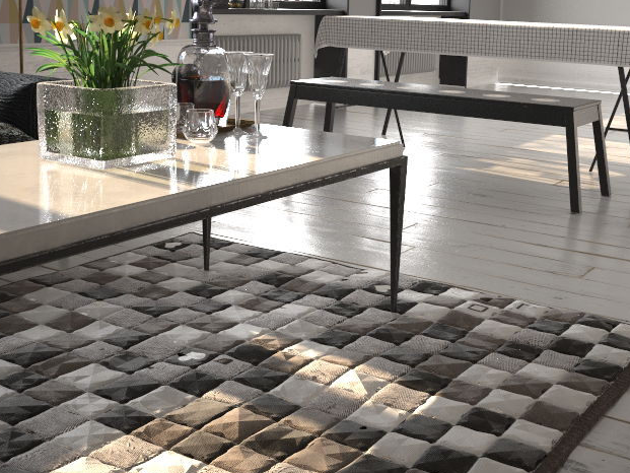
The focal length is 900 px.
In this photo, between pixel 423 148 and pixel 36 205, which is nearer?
pixel 36 205

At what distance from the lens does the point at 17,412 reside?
1965 millimetres

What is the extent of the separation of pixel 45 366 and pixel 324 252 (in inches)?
48.1

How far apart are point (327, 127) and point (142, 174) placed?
3146 mm

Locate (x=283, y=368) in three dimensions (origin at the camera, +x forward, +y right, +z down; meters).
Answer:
(2.18, -0.07, 0.31)

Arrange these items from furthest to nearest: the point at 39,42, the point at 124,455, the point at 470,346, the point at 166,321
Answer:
the point at 39,42, the point at 166,321, the point at 470,346, the point at 124,455

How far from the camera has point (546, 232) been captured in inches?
138

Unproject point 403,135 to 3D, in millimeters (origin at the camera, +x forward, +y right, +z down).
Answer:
(5918, 586, -668)

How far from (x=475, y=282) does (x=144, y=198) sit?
145 cm

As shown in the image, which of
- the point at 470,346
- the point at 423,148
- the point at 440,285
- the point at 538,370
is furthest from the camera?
the point at 423,148

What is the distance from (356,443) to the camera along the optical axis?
1.83 meters

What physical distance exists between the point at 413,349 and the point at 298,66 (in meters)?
5.20

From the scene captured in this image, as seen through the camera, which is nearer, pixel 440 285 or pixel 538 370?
pixel 538 370

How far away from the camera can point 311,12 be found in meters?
6.91

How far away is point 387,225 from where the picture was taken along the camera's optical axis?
3582 millimetres

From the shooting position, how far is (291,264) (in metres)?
3.01

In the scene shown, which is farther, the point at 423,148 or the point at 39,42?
the point at 423,148

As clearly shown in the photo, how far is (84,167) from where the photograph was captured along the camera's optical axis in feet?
6.49

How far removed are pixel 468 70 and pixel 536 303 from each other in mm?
6978

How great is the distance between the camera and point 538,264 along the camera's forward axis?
3092mm

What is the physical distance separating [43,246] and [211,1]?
122 cm

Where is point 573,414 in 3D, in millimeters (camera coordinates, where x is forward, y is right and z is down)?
(1948, 557, 382)

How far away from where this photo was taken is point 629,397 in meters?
2.07
